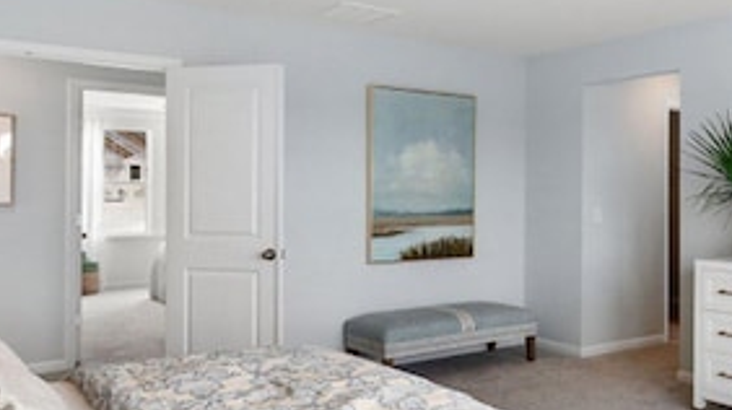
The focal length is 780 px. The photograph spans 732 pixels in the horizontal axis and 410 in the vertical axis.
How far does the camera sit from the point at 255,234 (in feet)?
15.5

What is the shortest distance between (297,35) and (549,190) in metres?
2.18

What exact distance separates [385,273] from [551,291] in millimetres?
1310

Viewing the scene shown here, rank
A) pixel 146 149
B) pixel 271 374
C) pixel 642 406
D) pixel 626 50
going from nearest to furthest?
pixel 271 374 < pixel 642 406 < pixel 626 50 < pixel 146 149

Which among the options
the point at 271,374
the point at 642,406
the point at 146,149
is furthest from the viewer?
the point at 146,149

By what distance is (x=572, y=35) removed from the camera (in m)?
5.17

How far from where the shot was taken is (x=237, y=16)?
503 cm

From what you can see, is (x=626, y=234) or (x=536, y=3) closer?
(x=536, y=3)

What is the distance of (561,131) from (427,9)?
1670 mm

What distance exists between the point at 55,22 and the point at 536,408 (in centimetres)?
333

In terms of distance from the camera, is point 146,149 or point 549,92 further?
point 146,149

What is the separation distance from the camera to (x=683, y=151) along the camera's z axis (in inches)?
187

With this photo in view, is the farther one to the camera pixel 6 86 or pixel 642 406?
pixel 6 86

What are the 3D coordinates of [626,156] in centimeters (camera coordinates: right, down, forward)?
(202, -37, 581)

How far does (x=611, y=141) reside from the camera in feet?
18.8

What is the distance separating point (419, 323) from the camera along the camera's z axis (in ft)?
16.6

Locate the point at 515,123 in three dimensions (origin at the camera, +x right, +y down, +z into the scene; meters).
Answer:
(1.19, -0.64, 6.06)

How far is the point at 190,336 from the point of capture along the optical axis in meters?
4.79

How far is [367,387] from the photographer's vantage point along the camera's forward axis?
226cm

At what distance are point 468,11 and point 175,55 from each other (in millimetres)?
1729

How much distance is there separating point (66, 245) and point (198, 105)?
1726mm

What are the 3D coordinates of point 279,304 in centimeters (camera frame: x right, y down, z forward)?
(-46, 57, 469)

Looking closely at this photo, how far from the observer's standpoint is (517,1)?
4.35 meters
